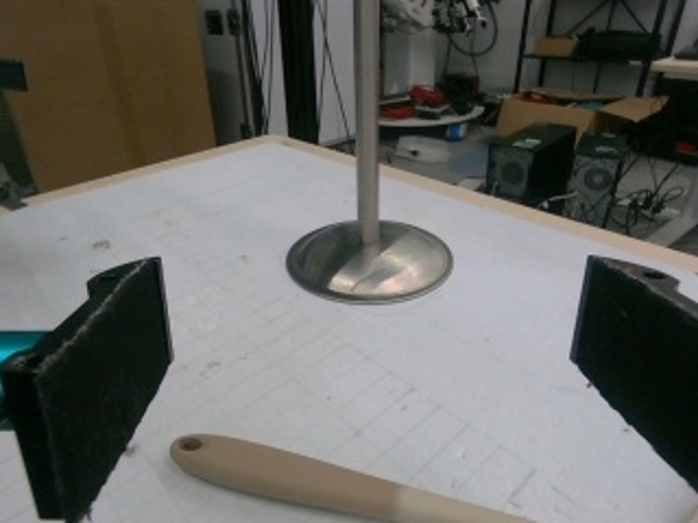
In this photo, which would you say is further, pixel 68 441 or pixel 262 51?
pixel 262 51

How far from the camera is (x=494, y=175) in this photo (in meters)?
1.77

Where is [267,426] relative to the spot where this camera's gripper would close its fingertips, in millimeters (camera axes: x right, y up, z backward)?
(-49, -87, -154)

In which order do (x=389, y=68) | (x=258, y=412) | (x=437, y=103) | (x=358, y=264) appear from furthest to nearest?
(x=389, y=68) → (x=437, y=103) → (x=358, y=264) → (x=258, y=412)

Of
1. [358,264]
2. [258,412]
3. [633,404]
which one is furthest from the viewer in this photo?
[358,264]

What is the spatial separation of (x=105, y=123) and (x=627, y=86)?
2836 mm

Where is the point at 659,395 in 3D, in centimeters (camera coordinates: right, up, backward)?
(4.9, -2.1, -7.7)

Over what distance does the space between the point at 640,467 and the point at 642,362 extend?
0.21 m

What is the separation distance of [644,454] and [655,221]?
6.413ft

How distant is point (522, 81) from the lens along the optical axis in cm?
329.3

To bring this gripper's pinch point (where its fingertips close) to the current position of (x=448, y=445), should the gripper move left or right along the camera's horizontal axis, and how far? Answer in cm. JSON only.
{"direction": "right", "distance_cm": 5.1}

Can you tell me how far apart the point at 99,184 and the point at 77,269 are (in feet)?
0.91

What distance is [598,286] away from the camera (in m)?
0.09

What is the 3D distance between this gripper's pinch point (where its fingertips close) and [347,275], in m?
0.28

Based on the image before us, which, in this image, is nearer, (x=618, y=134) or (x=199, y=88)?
(x=199, y=88)

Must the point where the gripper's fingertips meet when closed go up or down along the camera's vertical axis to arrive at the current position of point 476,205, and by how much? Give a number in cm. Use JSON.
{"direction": "up", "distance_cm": 6.7}

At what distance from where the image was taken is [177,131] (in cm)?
198.5

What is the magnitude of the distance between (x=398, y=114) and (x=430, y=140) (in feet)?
0.90

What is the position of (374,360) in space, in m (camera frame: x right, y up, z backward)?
(0.016, -0.065, -0.313)

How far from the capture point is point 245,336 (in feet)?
1.10

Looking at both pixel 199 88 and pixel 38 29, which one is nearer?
pixel 38 29

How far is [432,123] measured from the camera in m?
2.92

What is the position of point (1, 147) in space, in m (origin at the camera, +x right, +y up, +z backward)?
(-1.736, 0.572, -2.247)

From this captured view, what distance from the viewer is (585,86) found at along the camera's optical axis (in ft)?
10.01

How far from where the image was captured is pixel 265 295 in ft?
1.26

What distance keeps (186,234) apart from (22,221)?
216 millimetres

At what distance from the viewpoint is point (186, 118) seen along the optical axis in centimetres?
199.0
